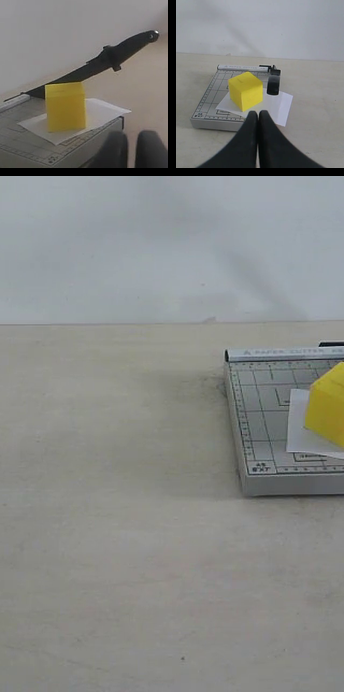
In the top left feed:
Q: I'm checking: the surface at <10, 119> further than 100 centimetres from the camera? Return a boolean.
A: false
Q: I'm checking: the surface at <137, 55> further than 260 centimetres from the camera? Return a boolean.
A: false
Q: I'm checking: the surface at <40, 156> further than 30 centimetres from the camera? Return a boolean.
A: true
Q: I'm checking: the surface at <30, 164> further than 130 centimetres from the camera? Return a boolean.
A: false
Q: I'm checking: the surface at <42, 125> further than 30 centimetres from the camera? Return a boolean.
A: true
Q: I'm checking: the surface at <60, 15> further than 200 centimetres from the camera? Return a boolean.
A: false
